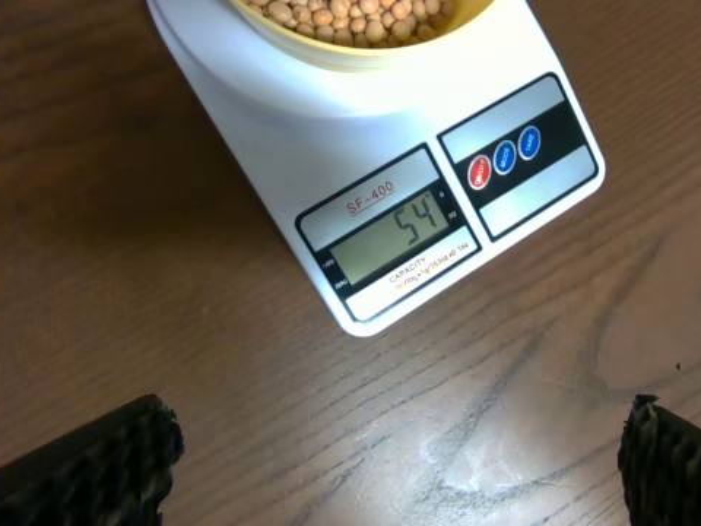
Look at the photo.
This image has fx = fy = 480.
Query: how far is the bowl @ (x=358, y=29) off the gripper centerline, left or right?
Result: 1.7cm to the left to line up with the bowl @ (x=358, y=29).
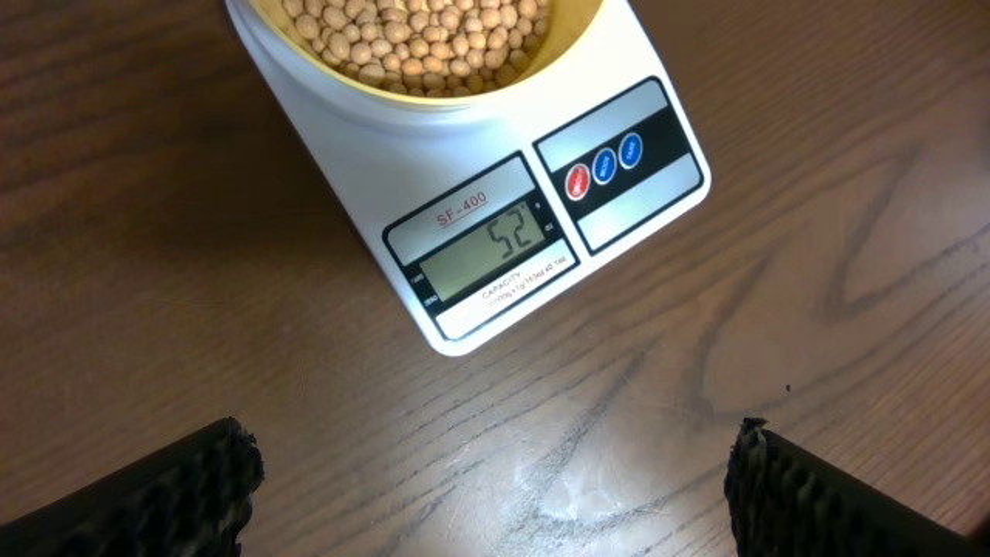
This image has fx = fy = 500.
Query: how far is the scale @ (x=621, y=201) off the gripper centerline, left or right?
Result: 5.5cm to the right to line up with the scale @ (x=621, y=201).
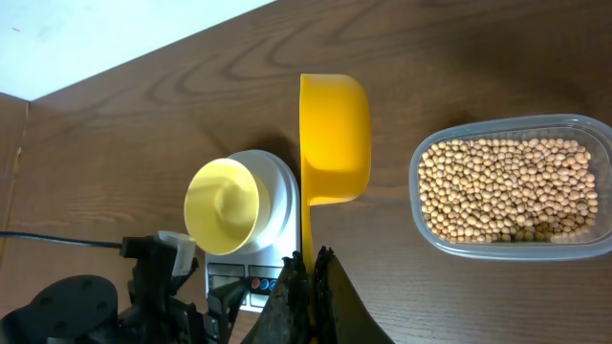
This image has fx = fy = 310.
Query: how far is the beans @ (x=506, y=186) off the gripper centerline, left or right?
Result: 18.6cm to the right to line up with the beans @ (x=506, y=186).
